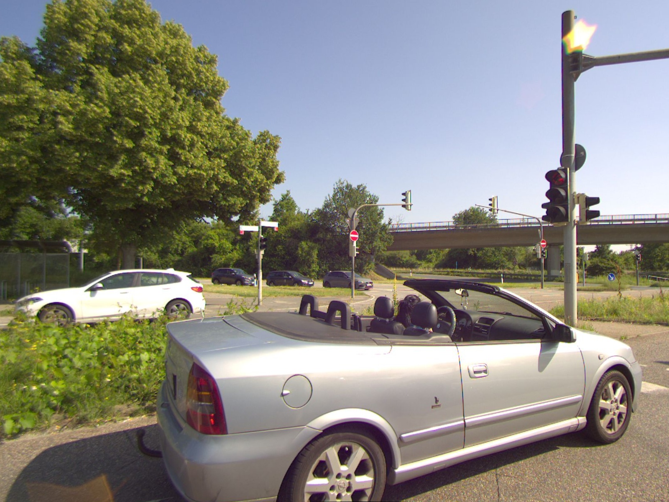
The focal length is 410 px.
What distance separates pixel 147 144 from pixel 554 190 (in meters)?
15.2

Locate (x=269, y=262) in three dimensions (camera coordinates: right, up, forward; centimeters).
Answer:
(-781, -133, 5067)

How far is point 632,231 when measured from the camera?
5112cm

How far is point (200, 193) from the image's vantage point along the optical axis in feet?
63.6

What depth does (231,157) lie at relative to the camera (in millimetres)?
19477

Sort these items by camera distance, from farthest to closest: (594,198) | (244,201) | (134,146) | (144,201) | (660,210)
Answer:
(660,210)
(244,201)
(144,201)
(134,146)
(594,198)

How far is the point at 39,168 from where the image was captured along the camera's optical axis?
1821cm

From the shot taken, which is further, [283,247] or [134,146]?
[283,247]

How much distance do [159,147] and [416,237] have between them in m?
44.9

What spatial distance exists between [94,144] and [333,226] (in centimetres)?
3203

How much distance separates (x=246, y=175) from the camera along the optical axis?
19.9 m

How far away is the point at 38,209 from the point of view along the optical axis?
31.0 m

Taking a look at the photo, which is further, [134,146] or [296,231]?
[296,231]

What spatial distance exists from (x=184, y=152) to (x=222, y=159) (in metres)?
2.10

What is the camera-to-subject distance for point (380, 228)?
1955 inches

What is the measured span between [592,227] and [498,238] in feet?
38.6

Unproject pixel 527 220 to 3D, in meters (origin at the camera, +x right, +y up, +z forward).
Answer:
(25.13, 3.83, 52.06)

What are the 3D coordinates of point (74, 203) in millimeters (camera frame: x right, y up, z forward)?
(-11348, 2018, 18869)

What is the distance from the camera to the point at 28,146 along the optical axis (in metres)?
17.3

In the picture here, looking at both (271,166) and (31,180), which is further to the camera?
(271,166)

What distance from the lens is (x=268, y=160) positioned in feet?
71.4

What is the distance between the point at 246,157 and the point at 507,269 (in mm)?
62992

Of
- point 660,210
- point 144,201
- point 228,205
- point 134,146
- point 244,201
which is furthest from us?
point 660,210
